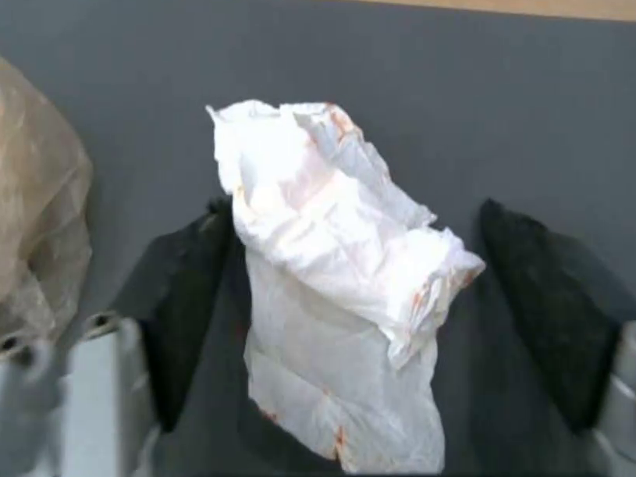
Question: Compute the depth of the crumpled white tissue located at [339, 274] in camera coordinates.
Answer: 9.6 centimeters

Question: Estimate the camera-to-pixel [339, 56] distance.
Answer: 17.0 centimeters

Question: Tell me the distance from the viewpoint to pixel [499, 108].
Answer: 15.8 centimeters

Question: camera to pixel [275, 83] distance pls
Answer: 16.2 centimeters

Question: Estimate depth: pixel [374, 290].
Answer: 9.5 centimeters

